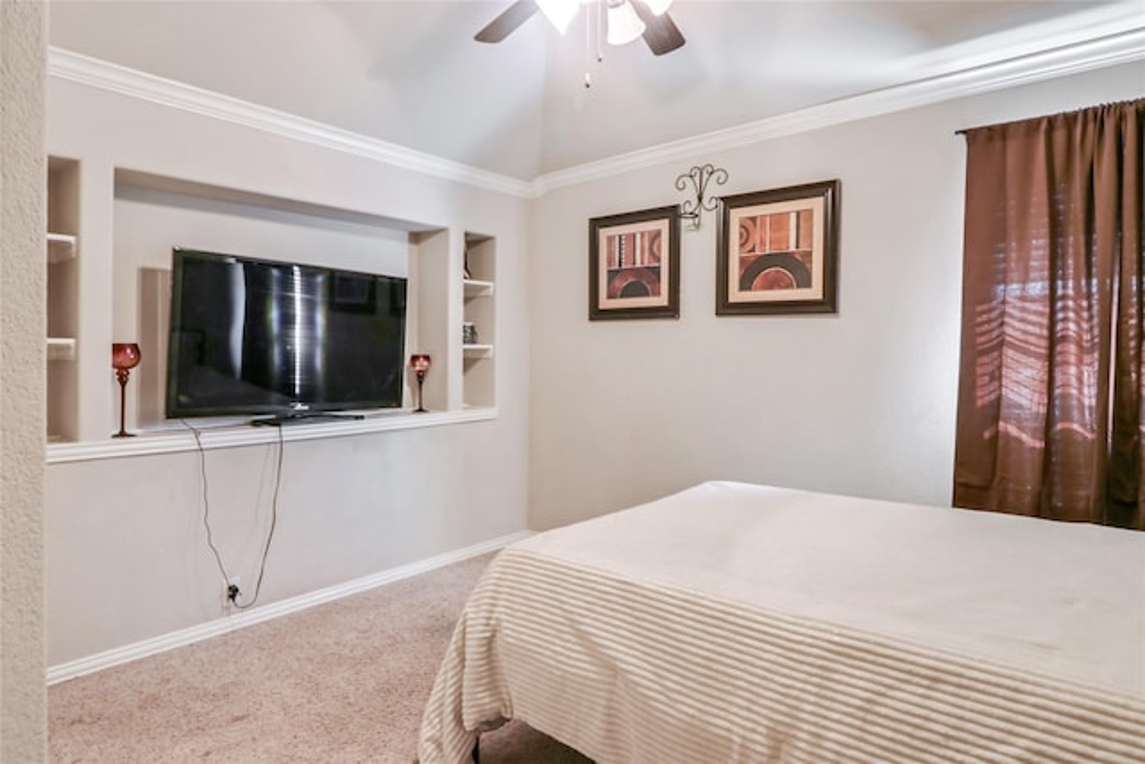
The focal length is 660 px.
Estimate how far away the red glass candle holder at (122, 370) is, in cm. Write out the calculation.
Opposite edges: (126, 342), (126, 437)
True span ≈ 39.4 cm
Span in the image = 437 − 342 = 95 px
Distance = focal length × true span / span in the image = 660 × 39.4 / 95 = 273.7 cm
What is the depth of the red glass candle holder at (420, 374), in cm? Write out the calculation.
Opposite edges: (420, 353), (420, 412)
True span ≈ 36.2 cm
Span in the image = 412 − 353 = 59 px
Distance = focal length × true span / span in the image = 660 × 36.2 / 59 = 404.9 cm
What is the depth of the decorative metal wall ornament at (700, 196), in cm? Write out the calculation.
Opposite edges: (695, 165), (695, 229)
True span ≈ 36.3 cm
Span in the image = 229 − 165 = 64 px
Distance = focal length × true span / span in the image = 660 × 36.3 / 64 = 374.3 cm
